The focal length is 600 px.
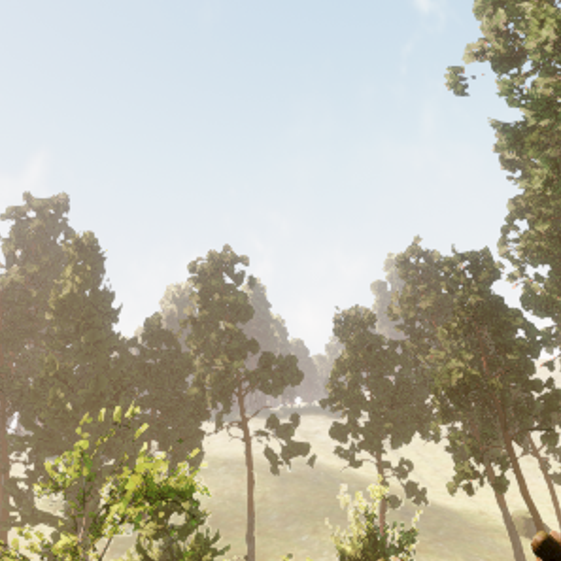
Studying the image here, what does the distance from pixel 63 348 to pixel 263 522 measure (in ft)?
120

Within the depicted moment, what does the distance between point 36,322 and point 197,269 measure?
17299mm

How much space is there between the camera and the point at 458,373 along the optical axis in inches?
1547

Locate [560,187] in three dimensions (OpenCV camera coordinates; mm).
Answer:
(16732, -5943, 36924)

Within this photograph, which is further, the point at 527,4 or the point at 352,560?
the point at 527,4

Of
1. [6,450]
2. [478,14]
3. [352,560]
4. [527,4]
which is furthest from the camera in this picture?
[6,450]

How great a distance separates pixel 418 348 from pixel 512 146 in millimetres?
21283

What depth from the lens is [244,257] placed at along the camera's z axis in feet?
192

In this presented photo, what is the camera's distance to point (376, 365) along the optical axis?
5361cm

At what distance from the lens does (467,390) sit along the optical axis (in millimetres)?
40273

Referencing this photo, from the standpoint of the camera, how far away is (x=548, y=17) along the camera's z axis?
1247 inches

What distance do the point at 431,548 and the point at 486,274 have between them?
36.3 meters

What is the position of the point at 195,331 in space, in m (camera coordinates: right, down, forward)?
(-7.91, 4.05, 56.09)

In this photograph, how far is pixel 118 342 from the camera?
57187mm

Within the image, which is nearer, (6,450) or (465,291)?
(465,291)

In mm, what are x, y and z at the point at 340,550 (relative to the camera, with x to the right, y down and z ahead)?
(2615, 11897, 30364)

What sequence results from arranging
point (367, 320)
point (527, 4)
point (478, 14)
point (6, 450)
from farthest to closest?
point (367, 320) → point (6, 450) → point (478, 14) → point (527, 4)

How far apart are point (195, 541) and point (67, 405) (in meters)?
19.8

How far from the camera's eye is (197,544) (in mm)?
31587

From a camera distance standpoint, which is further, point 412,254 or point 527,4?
point 412,254

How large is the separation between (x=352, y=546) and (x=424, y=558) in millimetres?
39485

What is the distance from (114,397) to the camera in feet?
168

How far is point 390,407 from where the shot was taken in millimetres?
52453
